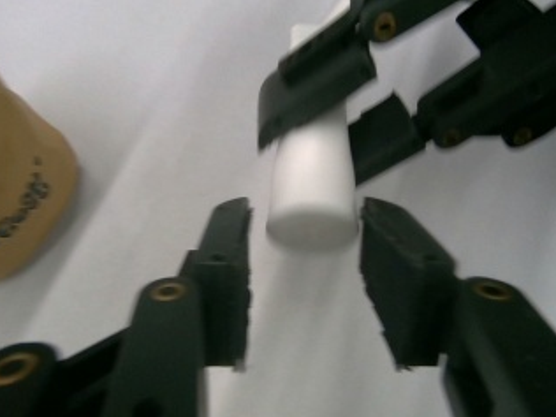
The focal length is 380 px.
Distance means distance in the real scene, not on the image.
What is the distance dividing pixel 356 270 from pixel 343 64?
118mm

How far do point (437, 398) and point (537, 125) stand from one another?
122 millimetres

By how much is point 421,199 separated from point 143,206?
14.1 centimetres

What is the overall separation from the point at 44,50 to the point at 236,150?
4.88 inches

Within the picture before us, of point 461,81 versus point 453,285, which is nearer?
point 453,285

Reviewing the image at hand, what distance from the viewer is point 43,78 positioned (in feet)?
0.661

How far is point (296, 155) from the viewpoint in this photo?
0.090 metres

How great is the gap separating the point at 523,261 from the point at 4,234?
236mm

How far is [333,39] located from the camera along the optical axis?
0.303 ft

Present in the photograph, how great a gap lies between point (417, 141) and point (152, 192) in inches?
4.98

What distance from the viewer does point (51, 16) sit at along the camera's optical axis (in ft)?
0.701

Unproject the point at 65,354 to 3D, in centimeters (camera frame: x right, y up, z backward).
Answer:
(-9.3, -6.4, -16.3)

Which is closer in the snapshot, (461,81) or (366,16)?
(366,16)

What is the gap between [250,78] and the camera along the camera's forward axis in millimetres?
212

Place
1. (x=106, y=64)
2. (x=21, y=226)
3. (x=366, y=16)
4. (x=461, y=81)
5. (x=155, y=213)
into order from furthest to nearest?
(x=106, y=64), (x=155, y=213), (x=21, y=226), (x=461, y=81), (x=366, y=16)

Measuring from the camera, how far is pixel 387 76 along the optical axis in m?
0.220

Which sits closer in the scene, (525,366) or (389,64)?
(525,366)

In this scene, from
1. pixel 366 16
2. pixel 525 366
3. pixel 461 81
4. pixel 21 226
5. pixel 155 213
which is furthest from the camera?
pixel 155 213

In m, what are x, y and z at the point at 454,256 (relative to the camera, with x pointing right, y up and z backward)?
(0.087, -0.024, -0.191)

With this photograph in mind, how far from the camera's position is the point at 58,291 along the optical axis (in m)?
0.170

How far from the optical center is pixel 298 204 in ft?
0.272

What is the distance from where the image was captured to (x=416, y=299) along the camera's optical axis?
0.068 metres

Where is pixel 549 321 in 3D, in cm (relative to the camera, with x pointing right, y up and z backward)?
(13.0, -5.4, -18.6)
